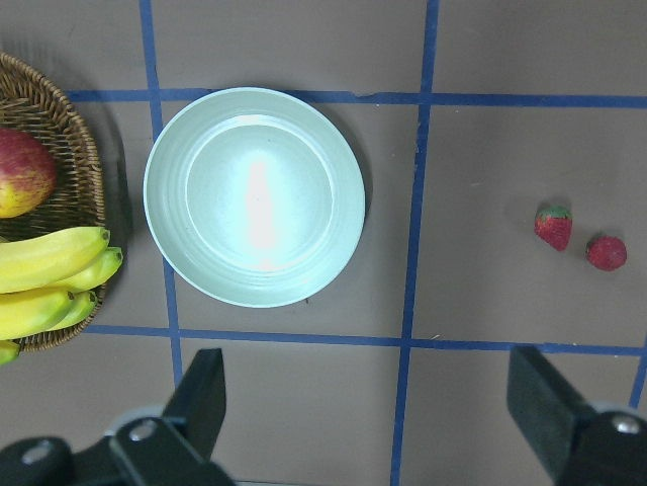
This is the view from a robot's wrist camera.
Question: If the left half of the photo were blacked out, could you still see the small red strawberry near (x=553, y=222)?
Answer: yes

Question: Is the statement that the plate near (x=255, y=186) outsizes the small red strawberry near (x=553, y=222) in real life untrue?
Answer: no

Question: Which would leave more of the scene visible when the robot holds it up to its camera, the small red strawberry near (x=553, y=222) or the plate near (x=255, y=186)?
Answer: the small red strawberry

